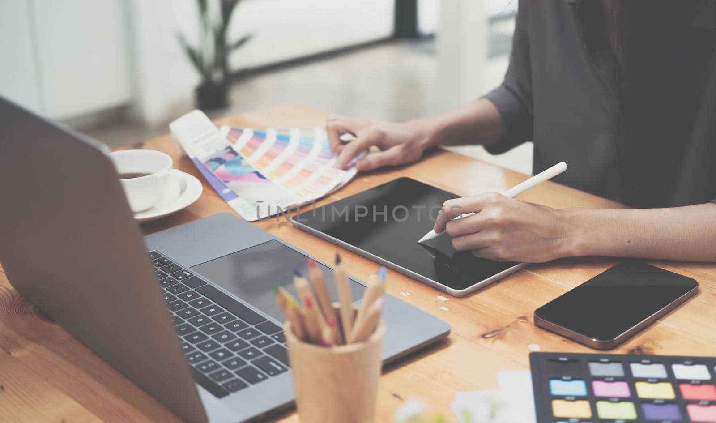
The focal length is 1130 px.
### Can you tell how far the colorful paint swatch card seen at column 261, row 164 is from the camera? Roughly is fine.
~1255 millimeters

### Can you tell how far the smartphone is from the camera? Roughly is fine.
~956 millimeters

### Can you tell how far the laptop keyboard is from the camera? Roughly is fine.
~914 millimeters

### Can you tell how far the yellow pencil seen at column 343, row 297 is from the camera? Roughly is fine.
~744 millimeters

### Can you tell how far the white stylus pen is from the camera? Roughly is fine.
~1080 millimeters

